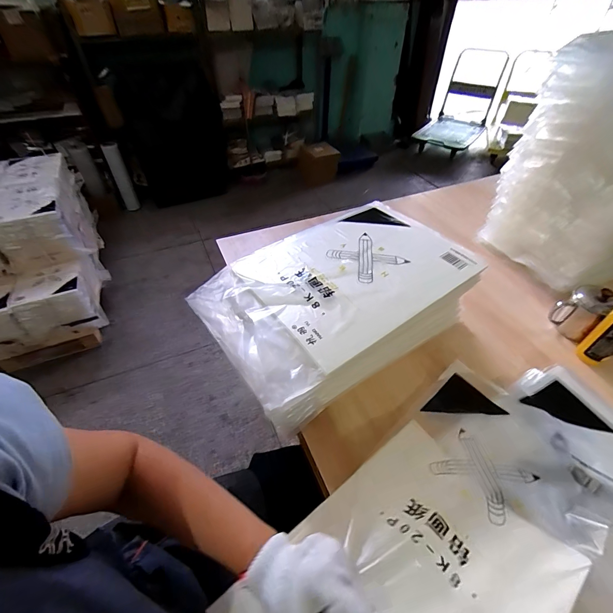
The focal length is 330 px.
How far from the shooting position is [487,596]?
0.34 meters

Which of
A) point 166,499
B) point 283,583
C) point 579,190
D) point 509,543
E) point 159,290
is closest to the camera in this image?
point 283,583

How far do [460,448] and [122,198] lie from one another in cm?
254.7

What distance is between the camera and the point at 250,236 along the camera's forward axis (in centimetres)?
95.9

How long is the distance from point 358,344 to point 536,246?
2.075 feet

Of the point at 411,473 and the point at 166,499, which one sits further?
the point at 411,473

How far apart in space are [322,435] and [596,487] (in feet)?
1.28

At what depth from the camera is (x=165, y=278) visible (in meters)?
1.85

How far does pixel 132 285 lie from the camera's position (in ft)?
5.89

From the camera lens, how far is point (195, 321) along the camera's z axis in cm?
164.0

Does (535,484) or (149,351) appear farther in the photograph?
(149,351)

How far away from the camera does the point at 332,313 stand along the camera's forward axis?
0.49m

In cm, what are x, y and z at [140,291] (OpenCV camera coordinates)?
(-90.8, -8.1, 179.5)

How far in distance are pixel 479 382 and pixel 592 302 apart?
1.027ft

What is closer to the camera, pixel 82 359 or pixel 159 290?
pixel 82 359

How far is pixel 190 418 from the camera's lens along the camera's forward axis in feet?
4.55

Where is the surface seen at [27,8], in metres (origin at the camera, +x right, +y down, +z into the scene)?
(-1.166, -1.246, 1.369)

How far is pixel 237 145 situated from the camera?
2.53 m

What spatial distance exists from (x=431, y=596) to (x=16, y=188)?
72.72 inches

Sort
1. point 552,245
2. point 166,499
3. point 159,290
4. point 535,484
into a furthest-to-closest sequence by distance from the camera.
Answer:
point 159,290 > point 552,245 > point 535,484 > point 166,499

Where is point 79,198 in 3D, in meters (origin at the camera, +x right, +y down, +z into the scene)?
(-1.205, -0.573, 1.741)

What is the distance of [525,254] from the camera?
2.732 ft

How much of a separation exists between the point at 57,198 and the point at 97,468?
65.82 inches
